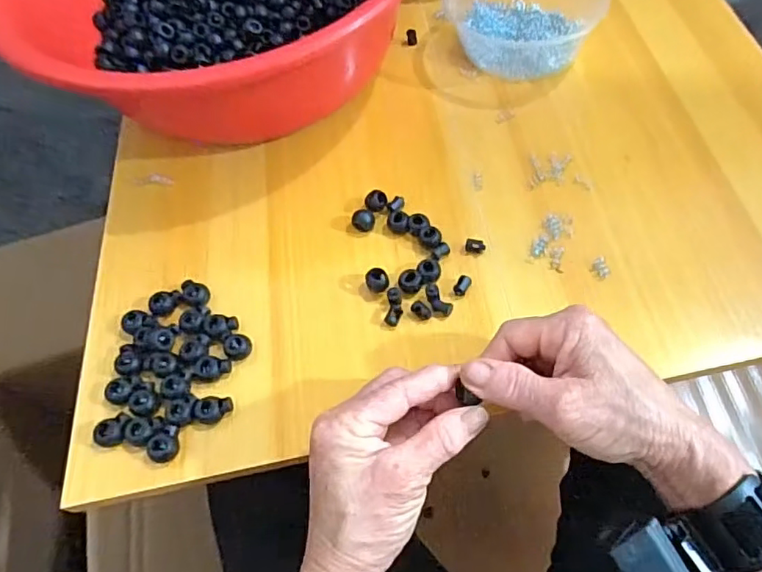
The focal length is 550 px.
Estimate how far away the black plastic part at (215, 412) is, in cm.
35.0
